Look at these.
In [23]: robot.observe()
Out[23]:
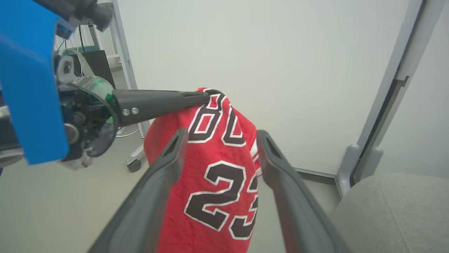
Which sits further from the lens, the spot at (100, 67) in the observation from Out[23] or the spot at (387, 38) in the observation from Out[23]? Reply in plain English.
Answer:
The spot at (100, 67) in the observation from Out[23] is further.
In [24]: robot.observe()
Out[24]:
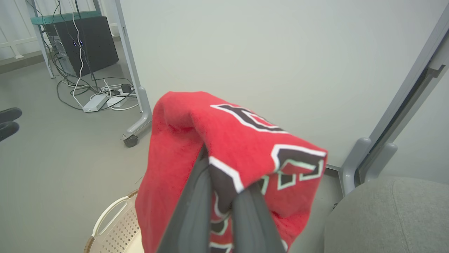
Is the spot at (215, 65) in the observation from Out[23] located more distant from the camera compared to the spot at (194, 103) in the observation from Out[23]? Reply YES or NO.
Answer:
YES
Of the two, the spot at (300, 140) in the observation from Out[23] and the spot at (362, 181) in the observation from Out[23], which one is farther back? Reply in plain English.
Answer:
That's the spot at (300, 140) in the observation from Out[23].
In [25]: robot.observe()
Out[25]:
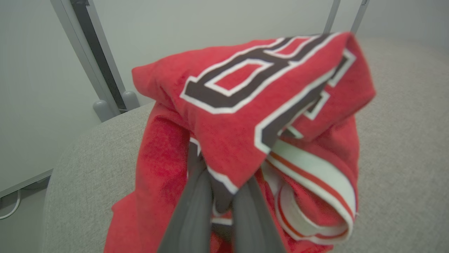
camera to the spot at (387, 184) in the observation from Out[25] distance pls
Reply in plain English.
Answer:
Roughly 147 millimeters from the viewpoint.
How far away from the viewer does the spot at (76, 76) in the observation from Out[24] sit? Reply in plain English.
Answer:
Close to 1471 millimeters.
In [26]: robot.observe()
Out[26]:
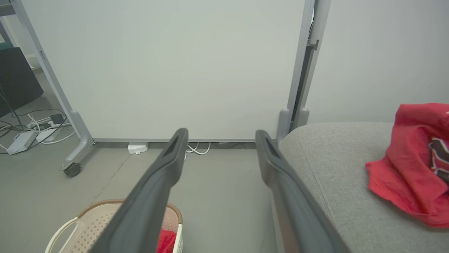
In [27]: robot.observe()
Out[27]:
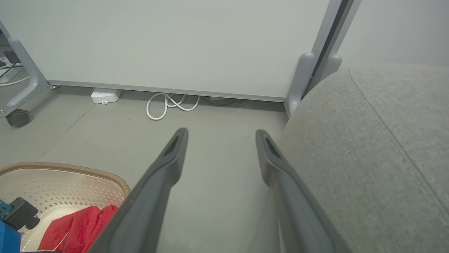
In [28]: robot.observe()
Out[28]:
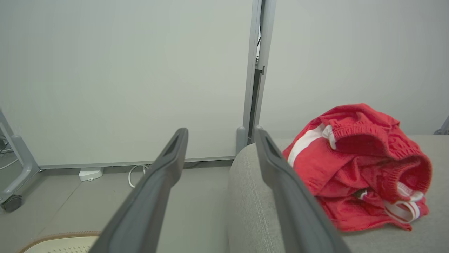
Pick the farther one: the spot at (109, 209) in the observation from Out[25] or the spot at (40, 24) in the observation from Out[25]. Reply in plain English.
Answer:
Probably the spot at (40, 24) in the observation from Out[25].
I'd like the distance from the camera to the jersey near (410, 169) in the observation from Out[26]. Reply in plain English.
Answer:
Depth: 213 millimeters.
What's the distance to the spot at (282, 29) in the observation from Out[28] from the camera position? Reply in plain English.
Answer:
Somewhere near 585 millimeters.
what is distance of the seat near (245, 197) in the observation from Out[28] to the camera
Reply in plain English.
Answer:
The seat near (245, 197) in the observation from Out[28] sits about 343 millimeters away.
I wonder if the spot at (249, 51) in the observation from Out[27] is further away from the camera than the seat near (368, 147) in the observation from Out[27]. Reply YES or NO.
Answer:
YES
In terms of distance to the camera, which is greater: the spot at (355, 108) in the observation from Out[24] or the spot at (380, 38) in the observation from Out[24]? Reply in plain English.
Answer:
Looks like the spot at (355, 108) in the observation from Out[24].
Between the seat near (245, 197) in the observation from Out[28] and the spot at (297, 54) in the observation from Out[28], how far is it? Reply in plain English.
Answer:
I'd say 550 millimeters.
